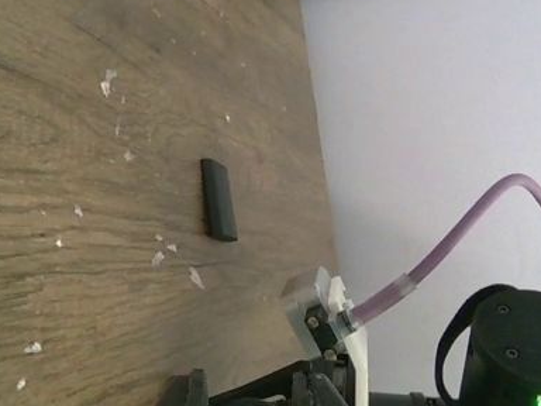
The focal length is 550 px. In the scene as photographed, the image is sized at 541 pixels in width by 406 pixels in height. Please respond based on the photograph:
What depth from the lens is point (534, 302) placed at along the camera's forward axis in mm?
272

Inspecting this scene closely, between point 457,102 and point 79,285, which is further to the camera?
point 457,102

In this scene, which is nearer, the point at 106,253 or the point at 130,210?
the point at 106,253

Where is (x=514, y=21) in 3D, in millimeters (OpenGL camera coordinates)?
(335, 248, -768)

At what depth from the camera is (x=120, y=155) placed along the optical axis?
1.087 feet

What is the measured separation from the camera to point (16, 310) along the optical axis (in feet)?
0.777

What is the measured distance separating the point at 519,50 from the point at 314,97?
0.290 m

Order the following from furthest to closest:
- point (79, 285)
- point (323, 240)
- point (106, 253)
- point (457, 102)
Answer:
point (457, 102) → point (323, 240) → point (106, 253) → point (79, 285)

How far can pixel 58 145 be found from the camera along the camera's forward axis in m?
0.280

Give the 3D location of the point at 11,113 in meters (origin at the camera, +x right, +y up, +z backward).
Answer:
(-0.121, 0.042, -0.253)

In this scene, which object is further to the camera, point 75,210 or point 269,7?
point 269,7

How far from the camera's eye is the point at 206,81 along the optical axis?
46.7 centimetres

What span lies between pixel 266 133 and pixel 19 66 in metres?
0.350

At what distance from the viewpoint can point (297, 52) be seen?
76.8 cm

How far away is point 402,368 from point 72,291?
622mm

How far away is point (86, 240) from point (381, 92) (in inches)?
24.52

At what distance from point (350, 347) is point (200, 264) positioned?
6.07 inches

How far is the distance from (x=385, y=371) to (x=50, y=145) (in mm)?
650

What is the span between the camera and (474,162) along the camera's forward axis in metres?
0.776

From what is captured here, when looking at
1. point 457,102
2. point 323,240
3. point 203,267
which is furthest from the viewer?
point 457,102

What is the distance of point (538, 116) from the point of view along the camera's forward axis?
753mm

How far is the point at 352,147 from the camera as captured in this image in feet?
2.726

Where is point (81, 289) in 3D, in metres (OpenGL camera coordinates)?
(-0.097, -0.045, -0.279)
